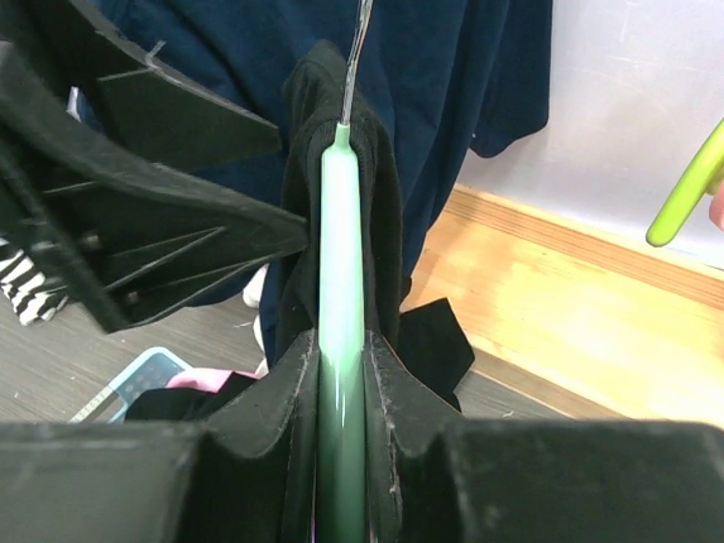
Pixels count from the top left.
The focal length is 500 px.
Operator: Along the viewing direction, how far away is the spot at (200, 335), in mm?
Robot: 637 millimetres
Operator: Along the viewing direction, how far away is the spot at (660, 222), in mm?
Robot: 213 millimetres
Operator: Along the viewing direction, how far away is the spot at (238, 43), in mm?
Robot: 362 millimetres
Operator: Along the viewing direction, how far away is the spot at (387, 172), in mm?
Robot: 192 millimetres
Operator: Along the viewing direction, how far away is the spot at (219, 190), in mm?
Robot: 176 millimetres
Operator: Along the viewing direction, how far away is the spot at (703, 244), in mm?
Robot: 676 millimetres
